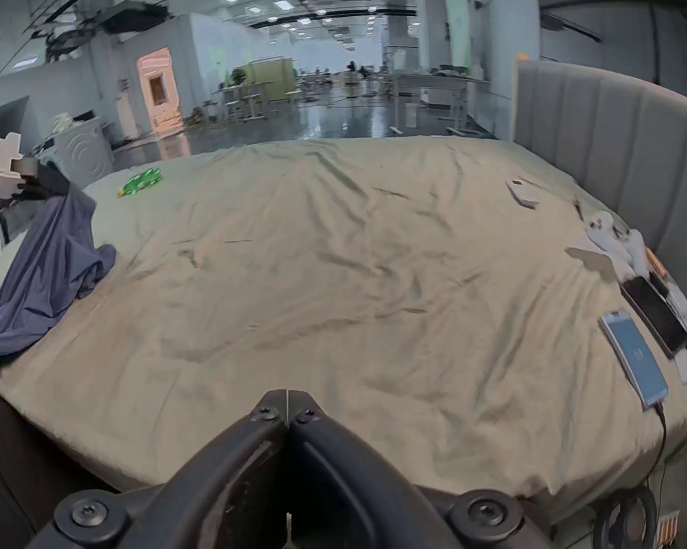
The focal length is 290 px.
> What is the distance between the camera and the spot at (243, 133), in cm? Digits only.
403.5
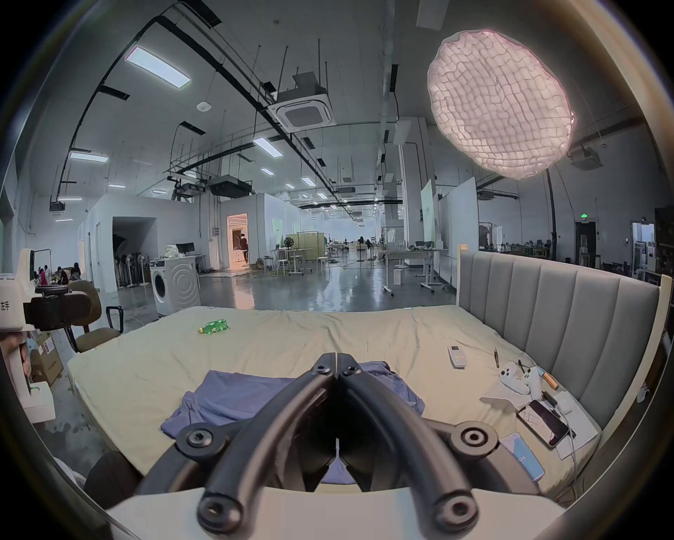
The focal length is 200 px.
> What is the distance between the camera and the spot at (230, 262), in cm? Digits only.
719.2
